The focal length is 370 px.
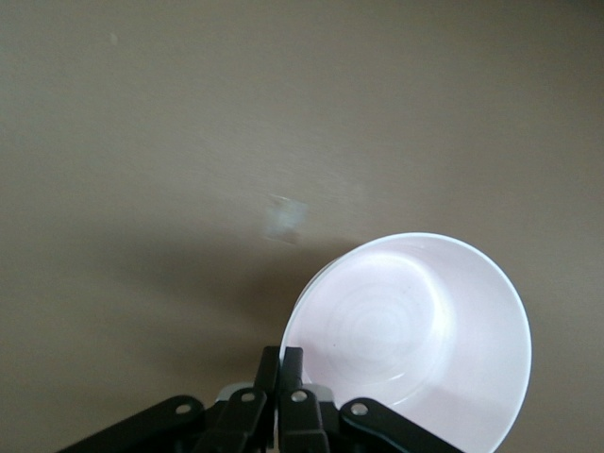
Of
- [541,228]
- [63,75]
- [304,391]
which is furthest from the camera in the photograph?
[541,228]

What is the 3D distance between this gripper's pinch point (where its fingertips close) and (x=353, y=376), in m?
0.055

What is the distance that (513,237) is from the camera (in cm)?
26.0

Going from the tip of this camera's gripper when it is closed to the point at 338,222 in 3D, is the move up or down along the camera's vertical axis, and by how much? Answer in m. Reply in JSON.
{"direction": "up", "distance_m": 0.068}

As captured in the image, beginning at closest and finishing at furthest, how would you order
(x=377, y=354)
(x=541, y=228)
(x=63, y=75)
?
(x=377, y=354) < (x=63, y=75) < (x=541, y=228)

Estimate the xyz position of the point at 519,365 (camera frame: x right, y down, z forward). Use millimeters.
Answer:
(97, 61, 164)

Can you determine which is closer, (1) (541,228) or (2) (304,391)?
(2) (304,391)

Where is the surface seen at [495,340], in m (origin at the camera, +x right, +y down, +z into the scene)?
(0.092, 0.053, 0.175)

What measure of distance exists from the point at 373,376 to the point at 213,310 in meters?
0.112

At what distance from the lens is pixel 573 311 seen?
266 millimetres

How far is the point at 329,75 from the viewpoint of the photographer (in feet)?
0.802

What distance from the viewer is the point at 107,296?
0.785 feet

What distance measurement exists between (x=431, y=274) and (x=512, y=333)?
4.6cm

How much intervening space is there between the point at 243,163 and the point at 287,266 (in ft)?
0.245

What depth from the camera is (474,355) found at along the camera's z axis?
184 millimetres

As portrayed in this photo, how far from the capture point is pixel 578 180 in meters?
0.261

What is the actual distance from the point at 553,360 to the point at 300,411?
0.809ft

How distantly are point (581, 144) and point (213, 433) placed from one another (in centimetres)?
30.0

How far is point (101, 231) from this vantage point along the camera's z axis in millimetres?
237

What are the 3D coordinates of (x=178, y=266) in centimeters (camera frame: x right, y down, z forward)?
(-8.4, 2.4, 24.3)

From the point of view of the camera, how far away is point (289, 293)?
25.0 cm

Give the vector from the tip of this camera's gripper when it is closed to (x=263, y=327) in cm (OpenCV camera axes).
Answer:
(-1.8, 0.3, 8.5)

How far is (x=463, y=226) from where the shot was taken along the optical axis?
25.7 centimetres

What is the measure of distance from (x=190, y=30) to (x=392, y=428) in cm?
25.0

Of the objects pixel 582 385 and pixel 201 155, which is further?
pixel 582 385

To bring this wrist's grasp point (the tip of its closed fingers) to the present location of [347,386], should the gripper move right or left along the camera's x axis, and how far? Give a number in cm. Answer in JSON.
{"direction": "right", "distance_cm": 3.4}
